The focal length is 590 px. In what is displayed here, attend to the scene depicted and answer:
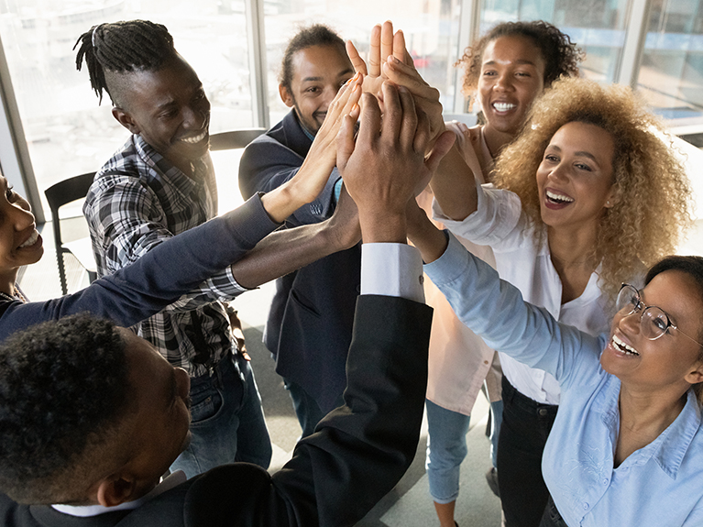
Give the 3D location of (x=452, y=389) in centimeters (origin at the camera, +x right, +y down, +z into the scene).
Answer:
(35, 43, 200)

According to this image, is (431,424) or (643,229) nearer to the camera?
(643,229)

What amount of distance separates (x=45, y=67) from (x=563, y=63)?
149 inches

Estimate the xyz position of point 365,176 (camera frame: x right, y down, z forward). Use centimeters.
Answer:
(2, -14, 96)

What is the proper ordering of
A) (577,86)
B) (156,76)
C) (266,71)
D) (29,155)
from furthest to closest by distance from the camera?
(266,71) → (29,155) → (577,86) → (156,76)

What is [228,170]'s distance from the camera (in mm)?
4162

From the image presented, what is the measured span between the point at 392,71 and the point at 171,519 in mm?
886

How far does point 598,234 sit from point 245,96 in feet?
14.5

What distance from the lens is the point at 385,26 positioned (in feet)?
4.15

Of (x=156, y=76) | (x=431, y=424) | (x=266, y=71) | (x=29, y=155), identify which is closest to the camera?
(x=156, y=76)

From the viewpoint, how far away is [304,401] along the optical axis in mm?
2233

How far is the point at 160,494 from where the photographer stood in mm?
864

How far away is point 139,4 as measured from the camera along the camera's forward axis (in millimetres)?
4705

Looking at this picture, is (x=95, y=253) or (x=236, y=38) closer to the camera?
(x=95, y=253)

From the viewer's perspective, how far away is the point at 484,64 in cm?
222

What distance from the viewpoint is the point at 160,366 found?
0.91 metres

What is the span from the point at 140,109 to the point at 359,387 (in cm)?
102

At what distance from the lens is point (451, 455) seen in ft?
7.05

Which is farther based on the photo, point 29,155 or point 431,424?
point 29,155

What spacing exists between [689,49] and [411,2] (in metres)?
3.65

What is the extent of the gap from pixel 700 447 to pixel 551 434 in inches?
13.7

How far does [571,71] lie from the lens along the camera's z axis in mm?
2314

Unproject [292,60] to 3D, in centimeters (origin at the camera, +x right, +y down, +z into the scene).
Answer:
(-18, -65, 188)
